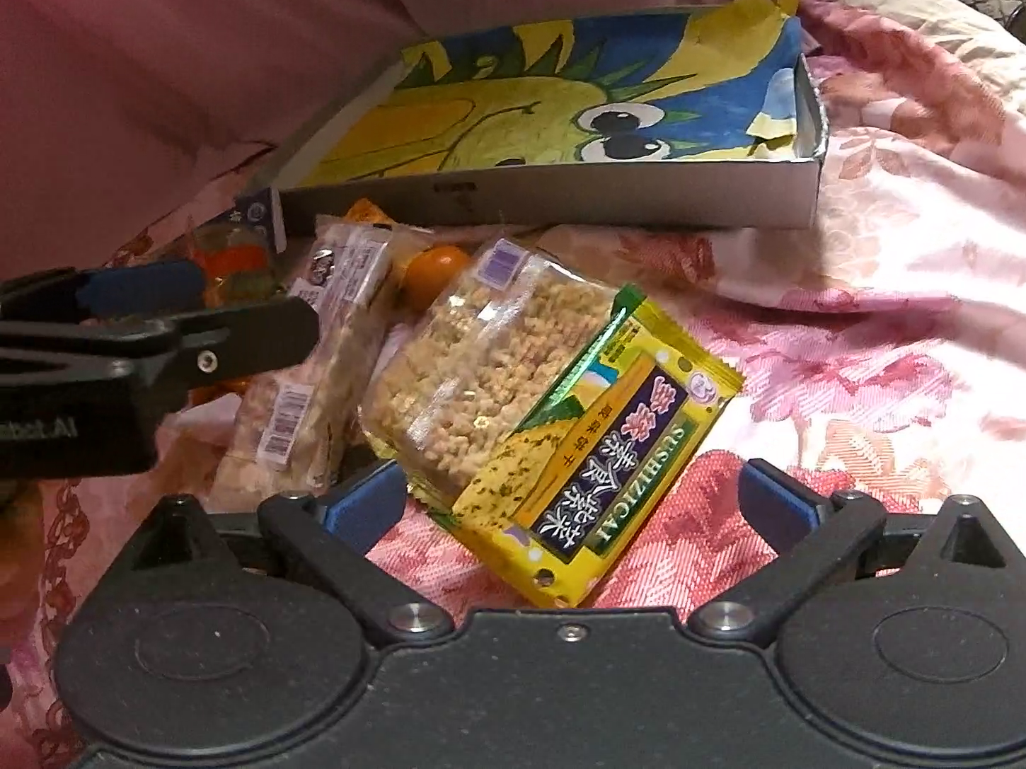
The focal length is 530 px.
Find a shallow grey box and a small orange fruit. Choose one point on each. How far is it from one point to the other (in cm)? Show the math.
Shallow grey box: pixel (566, 197), depth ≈ 23.4 cm
Small orange fruit: pixel (435, 273), depth ≈ 22.8 cm
Offset across the image ≈ 6.8 cm
Depth offset = 23.4 - 22.8 = 0.6 cm
Total distance = sqrt(offset across the image^2 + depth offset^2) = sqrt(6.8^2 + 0.6^2) = 6.8 cm
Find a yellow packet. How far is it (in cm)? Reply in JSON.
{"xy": [602, 472], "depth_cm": 16.7}
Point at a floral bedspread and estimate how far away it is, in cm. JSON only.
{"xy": [920, 310], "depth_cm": 19.5}
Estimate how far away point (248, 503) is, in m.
0.152
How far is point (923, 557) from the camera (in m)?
0.064
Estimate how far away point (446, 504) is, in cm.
18.2
